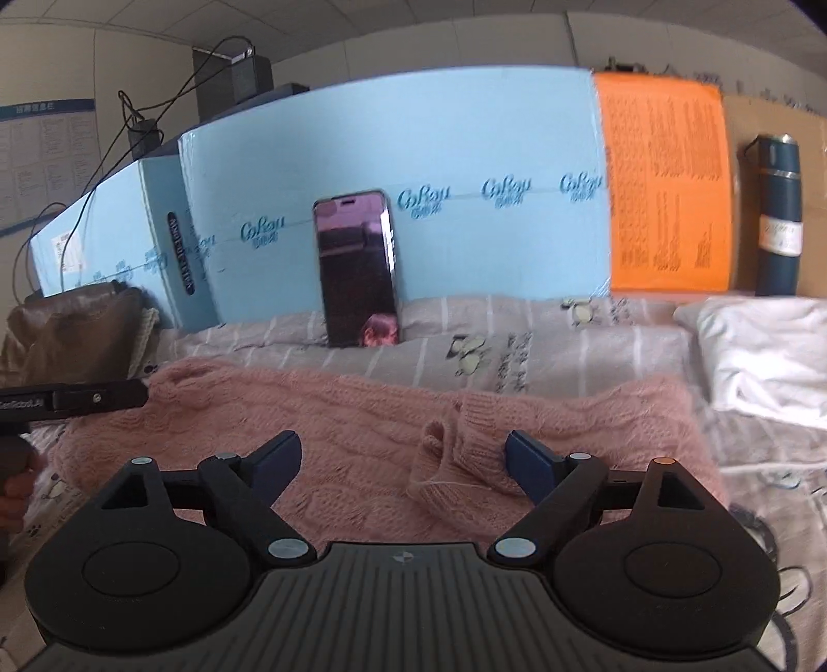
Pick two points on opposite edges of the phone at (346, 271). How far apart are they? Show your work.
Actual span ≈ 7.4 cm
Edges: (320, 274), (394, 266)
Span in the image = √((394 - 320)² + (274 - 266)²) = 74 px
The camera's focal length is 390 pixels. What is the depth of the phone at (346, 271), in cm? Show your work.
Distance from the camera = focal length × actual span / span in the image = 390 × 7.4 / 74 = 39.0 cm
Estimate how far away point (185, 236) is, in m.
0.454
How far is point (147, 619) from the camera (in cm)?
3.4
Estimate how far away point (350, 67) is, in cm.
323.4
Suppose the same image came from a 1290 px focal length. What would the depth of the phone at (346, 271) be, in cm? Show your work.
Distance from the camera = focal length × actual span / span in the image = 1290 × 7.4 / 74 = 129.0 cm
